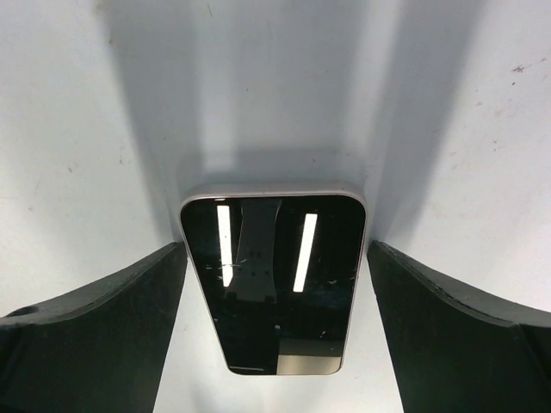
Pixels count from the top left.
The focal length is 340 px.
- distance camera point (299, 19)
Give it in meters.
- 0.098 m
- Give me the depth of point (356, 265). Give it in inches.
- 5.7 in
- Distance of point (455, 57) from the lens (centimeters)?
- 10.4 cm
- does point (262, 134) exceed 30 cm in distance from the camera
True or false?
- False
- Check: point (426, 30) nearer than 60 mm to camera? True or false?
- False
